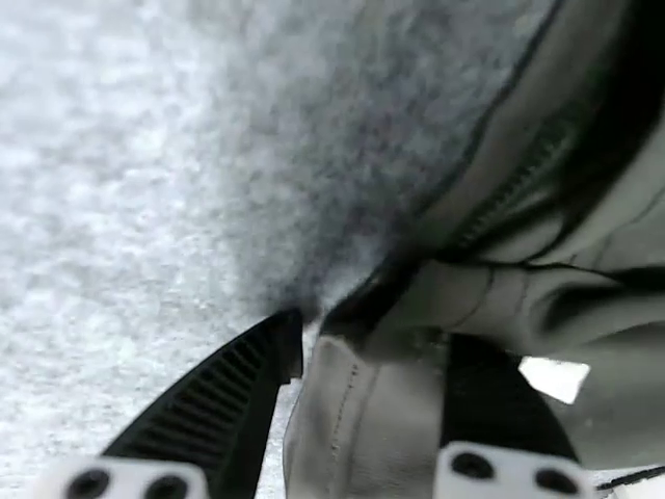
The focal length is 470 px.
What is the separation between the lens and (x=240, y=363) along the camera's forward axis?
0.104m

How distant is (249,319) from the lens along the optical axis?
11.7 centimetres

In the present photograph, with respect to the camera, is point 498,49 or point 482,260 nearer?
point 498,49

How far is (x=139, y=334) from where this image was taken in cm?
11.5

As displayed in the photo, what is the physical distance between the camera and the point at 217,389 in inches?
3.79

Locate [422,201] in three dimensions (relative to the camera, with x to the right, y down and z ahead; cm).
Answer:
(2.0, -0.9, 9.4)

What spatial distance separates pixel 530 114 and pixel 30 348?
0.396ft

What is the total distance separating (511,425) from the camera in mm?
84

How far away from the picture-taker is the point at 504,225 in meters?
0.101

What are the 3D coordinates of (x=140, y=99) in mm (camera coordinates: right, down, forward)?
(-27, -22, 71)

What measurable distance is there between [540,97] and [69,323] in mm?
108

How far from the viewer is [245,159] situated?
8.1 cm

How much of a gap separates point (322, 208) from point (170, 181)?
0.028 metres

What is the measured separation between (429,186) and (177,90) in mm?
49

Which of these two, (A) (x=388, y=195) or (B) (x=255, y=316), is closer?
(A) (x=388, y=195)

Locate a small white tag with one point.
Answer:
[555, 376]

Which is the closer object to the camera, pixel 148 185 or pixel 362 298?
pixel 148 185

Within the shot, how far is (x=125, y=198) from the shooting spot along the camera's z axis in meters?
0.084
